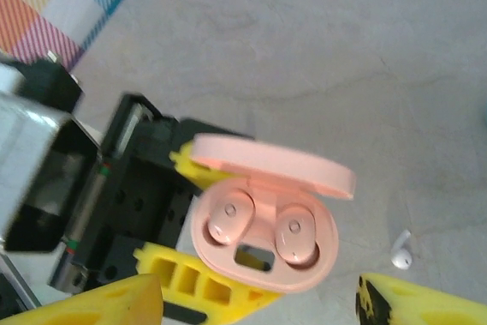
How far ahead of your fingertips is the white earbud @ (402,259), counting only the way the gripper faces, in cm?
14.3
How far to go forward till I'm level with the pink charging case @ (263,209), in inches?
1.7
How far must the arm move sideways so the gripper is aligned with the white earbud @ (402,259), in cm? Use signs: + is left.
-12.0
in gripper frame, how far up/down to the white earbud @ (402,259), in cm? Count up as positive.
-11.7
